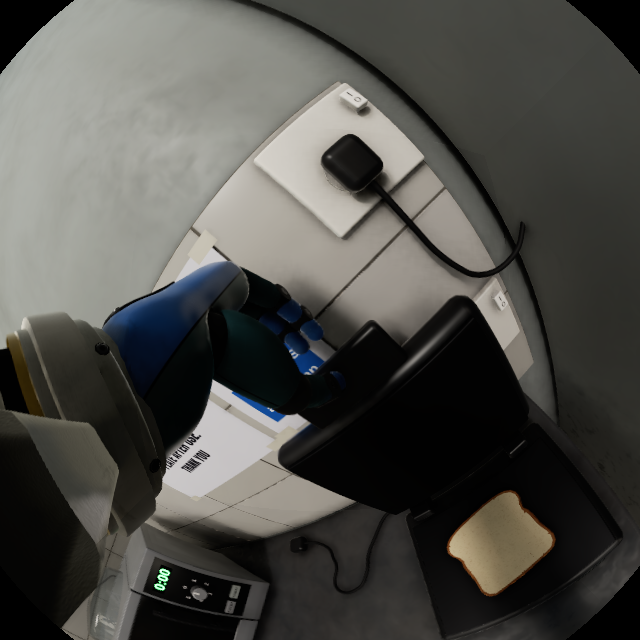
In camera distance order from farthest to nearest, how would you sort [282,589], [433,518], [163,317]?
[282,589], [433,518], [163,317]

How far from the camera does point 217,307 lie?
0.292 ft

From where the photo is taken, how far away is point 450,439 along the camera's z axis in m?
0.197

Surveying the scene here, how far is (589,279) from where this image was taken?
117 millimetres

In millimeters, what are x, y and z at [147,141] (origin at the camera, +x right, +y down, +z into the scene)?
(-175, -181, 154)

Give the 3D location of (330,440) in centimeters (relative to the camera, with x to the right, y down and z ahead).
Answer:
(0.9, 10.4, 19.2)

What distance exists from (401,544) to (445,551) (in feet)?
0.346

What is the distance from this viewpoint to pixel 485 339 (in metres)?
0.163

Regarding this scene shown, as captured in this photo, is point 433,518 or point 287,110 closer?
point 287,110

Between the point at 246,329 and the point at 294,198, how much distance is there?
151mm

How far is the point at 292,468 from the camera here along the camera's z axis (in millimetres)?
203

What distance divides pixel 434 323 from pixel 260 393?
0.468 feet

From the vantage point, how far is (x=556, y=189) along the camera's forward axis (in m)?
0.098

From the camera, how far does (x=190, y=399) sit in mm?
60

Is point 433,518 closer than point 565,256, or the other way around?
point 565,256

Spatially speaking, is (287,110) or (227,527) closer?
(287,110)

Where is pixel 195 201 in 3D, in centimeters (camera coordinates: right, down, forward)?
(-11.6, -11.0, 18.8)

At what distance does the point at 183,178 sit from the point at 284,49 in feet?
0.561

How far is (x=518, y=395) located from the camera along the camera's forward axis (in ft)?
0.608

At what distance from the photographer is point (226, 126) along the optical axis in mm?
163

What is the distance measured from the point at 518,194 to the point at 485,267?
9.9cm

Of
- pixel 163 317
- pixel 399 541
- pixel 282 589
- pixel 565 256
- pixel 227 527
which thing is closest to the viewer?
pixel 163 317

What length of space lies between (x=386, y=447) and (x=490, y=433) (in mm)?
126
